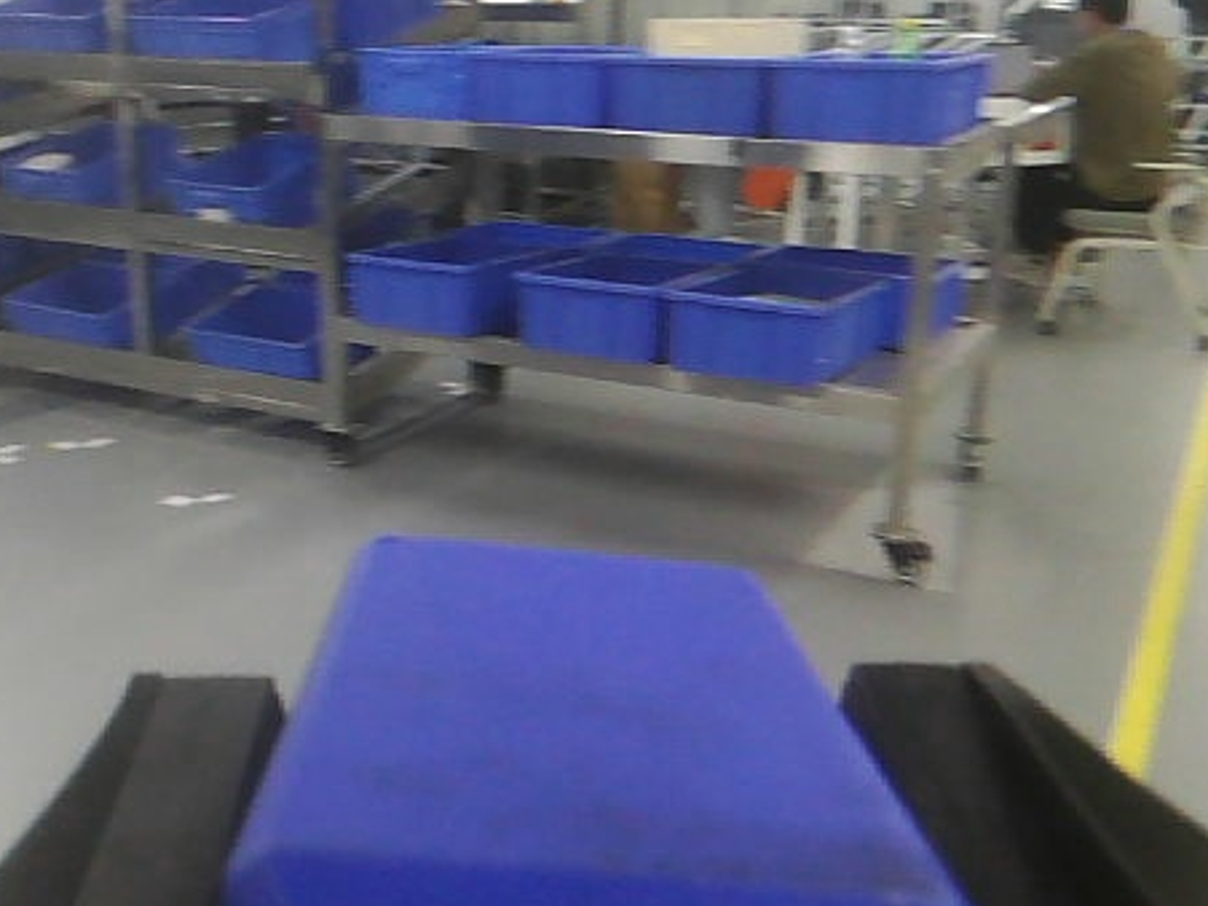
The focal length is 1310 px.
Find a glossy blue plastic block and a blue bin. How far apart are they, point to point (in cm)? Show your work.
Glossy blue plastic block: at (577, 837), depth ~ 7.9 cm
Blue bin: at (780, 322), depth ~ 243.1 cm
Difference in the image plane ~ 44.6 cm
Depth difference = 243.1 - 7.9 = 235.2 cm
Straight-line distance = sqrt(difference in the image plane**2 + depth difference**2) = sqrt(44.6**2 + 235.2**2) = 239.4 cm
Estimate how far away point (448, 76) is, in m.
2.831
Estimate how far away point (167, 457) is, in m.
3.208
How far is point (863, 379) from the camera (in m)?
2.505
